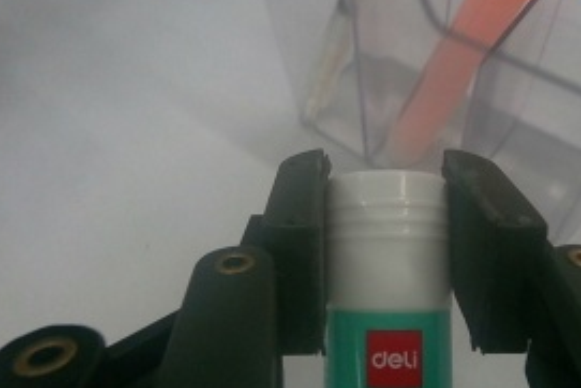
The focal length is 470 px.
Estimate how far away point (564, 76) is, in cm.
22.0
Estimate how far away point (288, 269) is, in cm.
7.6
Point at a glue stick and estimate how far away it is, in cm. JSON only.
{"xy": [386, 275], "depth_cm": 8.8}
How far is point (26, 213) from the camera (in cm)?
20.3
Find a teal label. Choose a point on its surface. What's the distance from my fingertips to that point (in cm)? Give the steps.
Where the fingertips would meet: at (387, 220), depth ~ 11.2 cm
Teal label: at (386, 348), depth ~ 8.5 cm
Forward = object depth - fingertip depth = 8.5 - 11.2 = -2.7 cm
Right of the fingertips ~ -0.2 cm
Down from the fingertips ~ 2.2 cm
Distance = sqrt(forward**2 + right**2 + down**2) = sqrt((-2.7)**2 + (-0.2)**2 + 2.2**2) = 3.5 cm
